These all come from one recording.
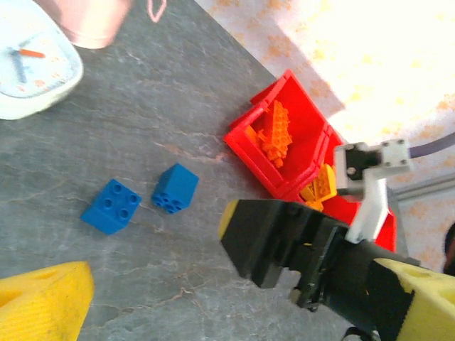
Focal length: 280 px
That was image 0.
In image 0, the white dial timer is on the left.
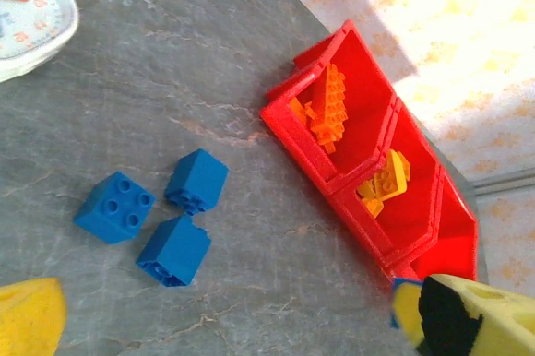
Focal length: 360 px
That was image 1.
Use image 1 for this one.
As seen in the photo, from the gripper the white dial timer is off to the left.
